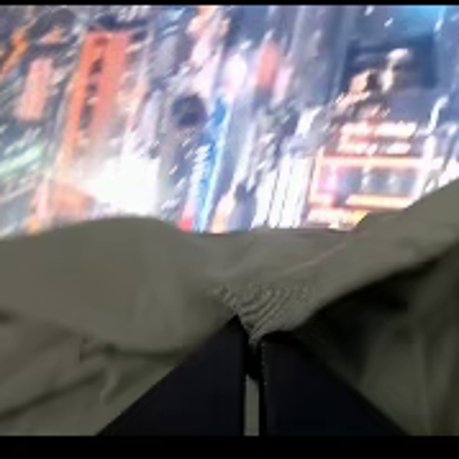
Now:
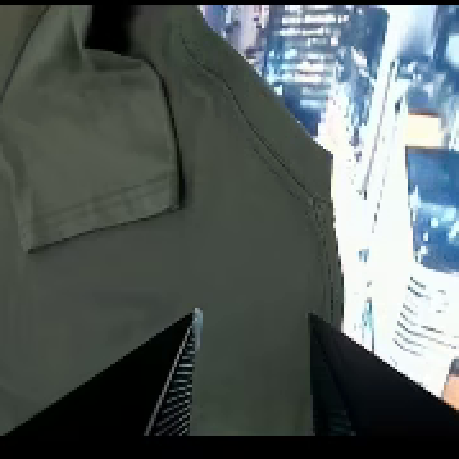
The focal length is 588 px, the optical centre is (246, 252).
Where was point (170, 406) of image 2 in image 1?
on the gripper
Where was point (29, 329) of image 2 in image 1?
out of view
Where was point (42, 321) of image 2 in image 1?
out of view
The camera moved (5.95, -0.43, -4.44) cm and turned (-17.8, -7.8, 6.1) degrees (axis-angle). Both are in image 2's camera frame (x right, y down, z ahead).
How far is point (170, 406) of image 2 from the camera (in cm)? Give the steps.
Same point in image 1: it moves with the camera, so can't triangulate
Estimated depth ≈ 12.6 cm
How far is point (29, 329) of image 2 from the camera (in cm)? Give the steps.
Same point in image 1: out of view, so can't triangulate
Estimated depth ≈ 43.0 cm
